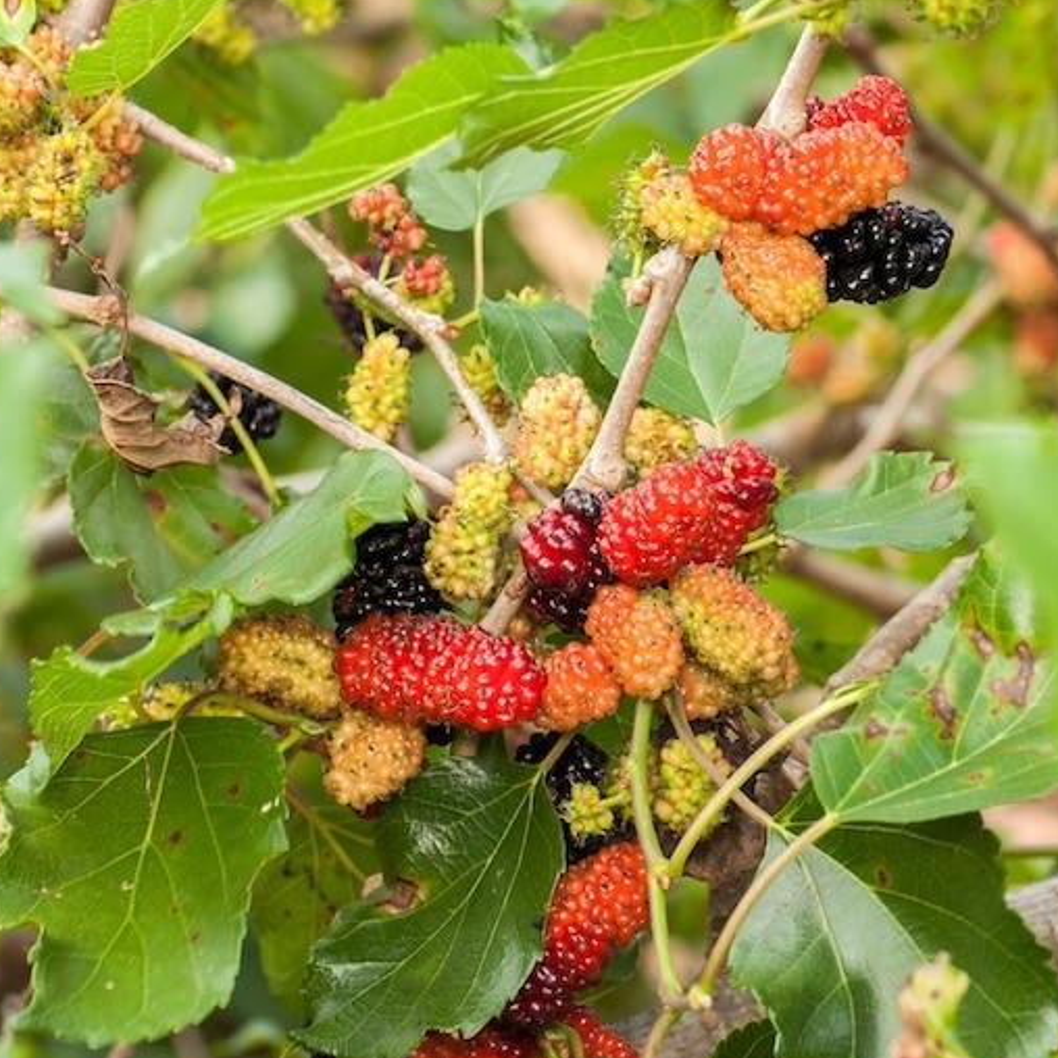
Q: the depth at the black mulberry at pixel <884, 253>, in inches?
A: Roughly 16 in.
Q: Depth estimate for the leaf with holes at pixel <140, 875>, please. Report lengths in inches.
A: Maybe 16 in.
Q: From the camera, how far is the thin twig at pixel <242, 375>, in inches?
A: The depth is 16 in.
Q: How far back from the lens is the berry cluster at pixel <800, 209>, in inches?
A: Somewhere near 15 in.
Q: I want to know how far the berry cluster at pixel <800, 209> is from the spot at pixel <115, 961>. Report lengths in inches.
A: It's about 5 in.
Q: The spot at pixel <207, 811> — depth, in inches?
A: I'd estimate 16 in.
